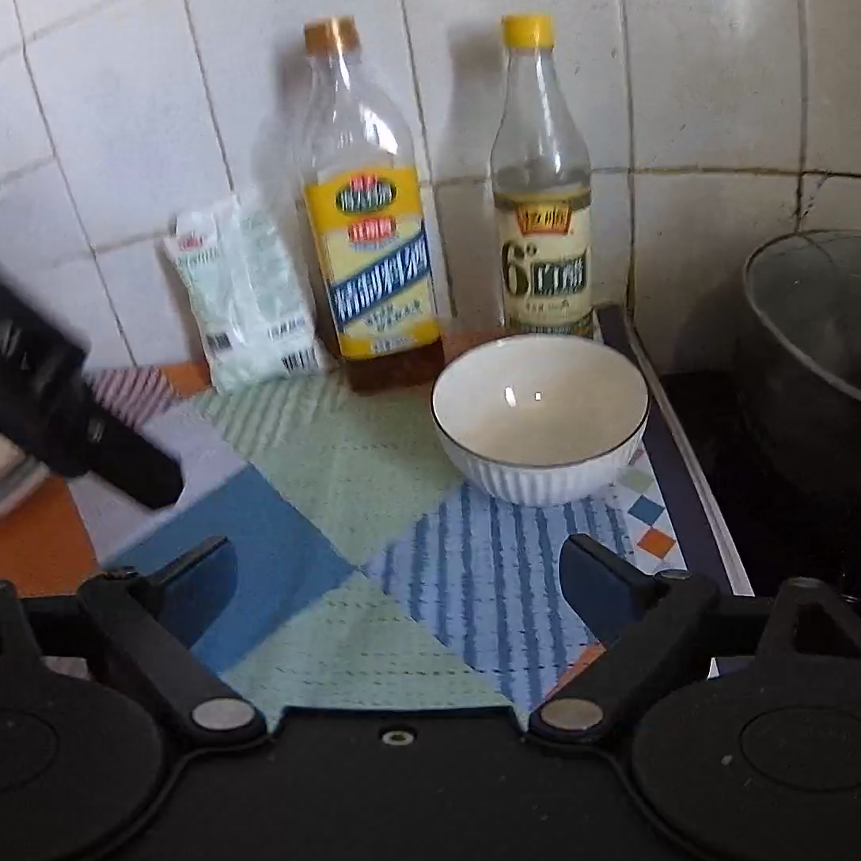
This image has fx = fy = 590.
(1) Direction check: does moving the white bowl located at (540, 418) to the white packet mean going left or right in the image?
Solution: Left
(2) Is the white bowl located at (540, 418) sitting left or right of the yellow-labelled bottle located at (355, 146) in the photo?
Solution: Right
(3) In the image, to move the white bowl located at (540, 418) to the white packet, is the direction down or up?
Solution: Up
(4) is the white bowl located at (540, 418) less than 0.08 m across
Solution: No
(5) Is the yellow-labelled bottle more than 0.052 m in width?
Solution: Yes
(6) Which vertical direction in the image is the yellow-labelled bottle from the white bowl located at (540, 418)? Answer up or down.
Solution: Up
